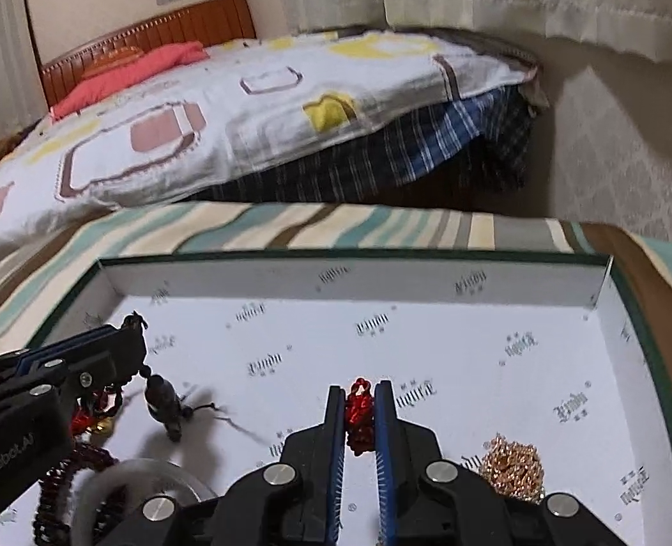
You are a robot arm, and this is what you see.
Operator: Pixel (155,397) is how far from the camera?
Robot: Approx. 0.160 metres.
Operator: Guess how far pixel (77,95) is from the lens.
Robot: Approx. 1.576 metres.
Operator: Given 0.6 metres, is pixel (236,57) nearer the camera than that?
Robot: No.
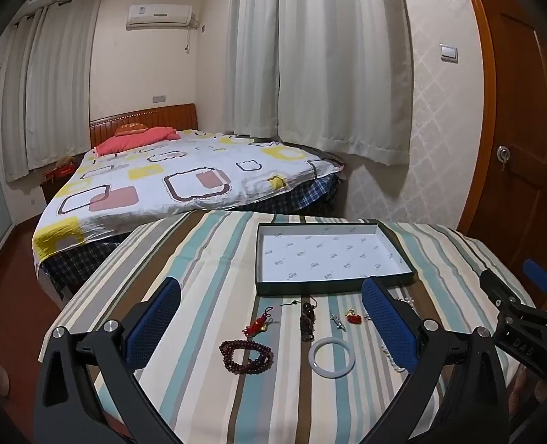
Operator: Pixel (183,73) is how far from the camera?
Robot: Approx. 2.146 metres.
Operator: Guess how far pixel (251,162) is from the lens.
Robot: Approx. 1.040 metres.
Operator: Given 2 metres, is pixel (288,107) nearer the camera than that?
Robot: Yes.
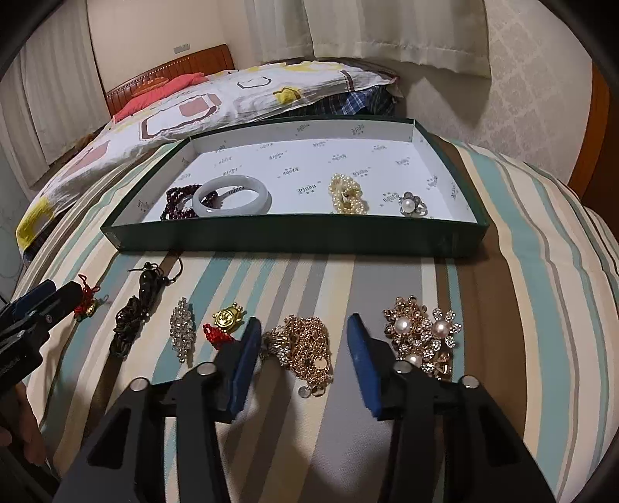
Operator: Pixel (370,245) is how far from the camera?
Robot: Approx. 0.148 metres.
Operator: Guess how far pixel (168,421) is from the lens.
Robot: Approx. 0.096 metres.
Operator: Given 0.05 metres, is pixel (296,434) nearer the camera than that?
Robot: No.
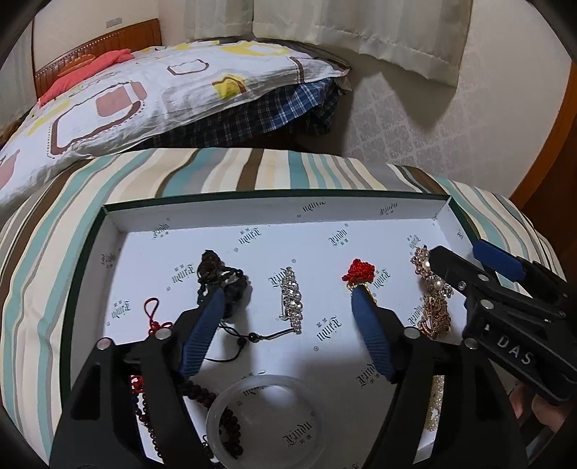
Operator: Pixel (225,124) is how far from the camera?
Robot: Approx. 0.520 metres.
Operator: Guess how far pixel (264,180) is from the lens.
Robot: Approx. 0.208 metres.
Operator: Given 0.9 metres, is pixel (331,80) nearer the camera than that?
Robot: Yes.
